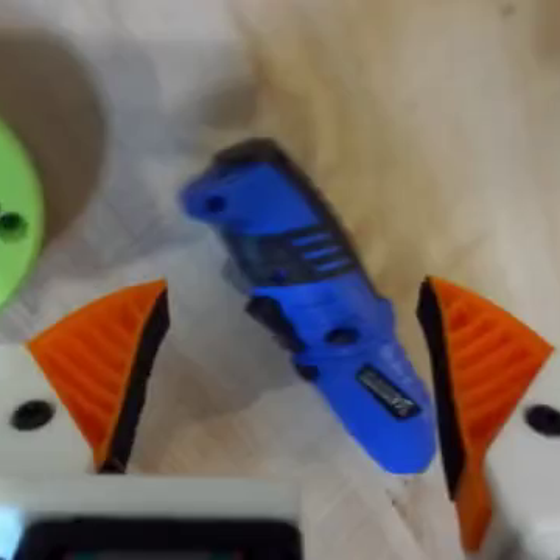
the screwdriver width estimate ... 4.6 centimeters
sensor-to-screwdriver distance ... 23.0 centimeters
